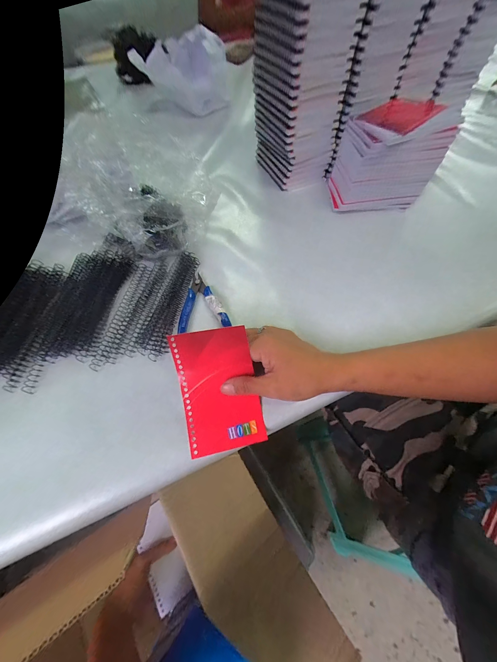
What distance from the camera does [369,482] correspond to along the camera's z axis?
0.39 meters

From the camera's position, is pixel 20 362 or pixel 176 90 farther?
pixel 176 90

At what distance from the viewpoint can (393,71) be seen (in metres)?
0.37

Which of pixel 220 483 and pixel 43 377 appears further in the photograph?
pixel 220 483

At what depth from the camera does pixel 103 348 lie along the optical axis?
0.30 meters

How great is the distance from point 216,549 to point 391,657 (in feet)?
2.91

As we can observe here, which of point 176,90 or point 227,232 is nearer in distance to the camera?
point 227,232

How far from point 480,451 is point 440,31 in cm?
59.0

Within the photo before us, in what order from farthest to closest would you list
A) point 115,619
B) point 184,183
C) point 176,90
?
point 176,90
point 184,183
point 115,619

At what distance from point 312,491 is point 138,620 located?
740 millimetres

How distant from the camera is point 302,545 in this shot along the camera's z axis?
690 millimetres

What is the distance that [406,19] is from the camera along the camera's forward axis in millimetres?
309

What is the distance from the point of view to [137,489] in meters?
0.24

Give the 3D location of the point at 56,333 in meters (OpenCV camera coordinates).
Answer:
(-0.239, 0.003, 0.307)

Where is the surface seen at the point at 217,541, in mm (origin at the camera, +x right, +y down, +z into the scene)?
(-43, 287, 336)

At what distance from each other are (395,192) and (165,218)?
0.37m

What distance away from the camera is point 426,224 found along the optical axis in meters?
0.44

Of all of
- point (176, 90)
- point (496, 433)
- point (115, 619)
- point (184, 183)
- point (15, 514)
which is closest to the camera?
point (15, 514)

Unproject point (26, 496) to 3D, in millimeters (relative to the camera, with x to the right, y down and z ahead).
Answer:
(-209, 156, 232)

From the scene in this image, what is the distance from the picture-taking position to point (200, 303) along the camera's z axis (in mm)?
340

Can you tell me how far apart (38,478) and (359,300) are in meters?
0.42

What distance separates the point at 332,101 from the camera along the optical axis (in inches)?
14.55

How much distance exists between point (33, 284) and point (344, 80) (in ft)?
1.70
